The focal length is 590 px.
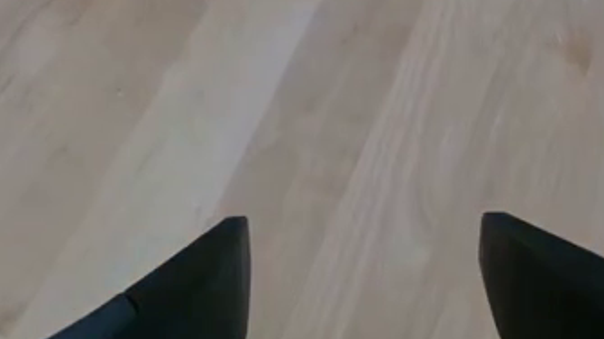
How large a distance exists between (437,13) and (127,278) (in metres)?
0.190

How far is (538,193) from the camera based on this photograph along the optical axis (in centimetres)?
26.9

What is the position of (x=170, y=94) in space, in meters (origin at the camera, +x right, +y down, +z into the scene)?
(-0.057, -0.033, 0.251)

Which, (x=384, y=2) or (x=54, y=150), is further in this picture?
(x=384, y=2)

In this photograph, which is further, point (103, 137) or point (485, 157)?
point (485, 157)

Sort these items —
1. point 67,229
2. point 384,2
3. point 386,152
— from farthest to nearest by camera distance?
1. point 384,2
2. point 386,152
3. point 67,229

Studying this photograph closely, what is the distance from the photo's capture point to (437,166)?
0.264 metres

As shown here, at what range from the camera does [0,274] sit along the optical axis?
0.220 m

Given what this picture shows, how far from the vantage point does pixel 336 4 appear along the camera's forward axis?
27.9 cm

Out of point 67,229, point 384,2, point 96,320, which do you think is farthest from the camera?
point 384,2

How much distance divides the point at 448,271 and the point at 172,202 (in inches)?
4.68

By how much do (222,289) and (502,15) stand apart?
25.8cm

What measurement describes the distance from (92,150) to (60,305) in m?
0.061

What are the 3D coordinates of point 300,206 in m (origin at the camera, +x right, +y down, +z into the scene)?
(-0.001, 0.015, 0.248)

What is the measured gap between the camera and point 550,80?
0.288 meters

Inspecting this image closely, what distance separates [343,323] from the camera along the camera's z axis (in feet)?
0.777

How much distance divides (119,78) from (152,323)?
201 mm

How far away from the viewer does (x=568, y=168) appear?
27.6 centimetres

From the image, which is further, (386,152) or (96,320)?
(386,152)

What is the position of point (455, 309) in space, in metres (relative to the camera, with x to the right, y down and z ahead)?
(0.064, 0.058, 0.247)

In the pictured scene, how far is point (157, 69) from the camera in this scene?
0.254m

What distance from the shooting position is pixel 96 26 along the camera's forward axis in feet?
0.834

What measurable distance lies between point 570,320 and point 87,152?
20.4 cm
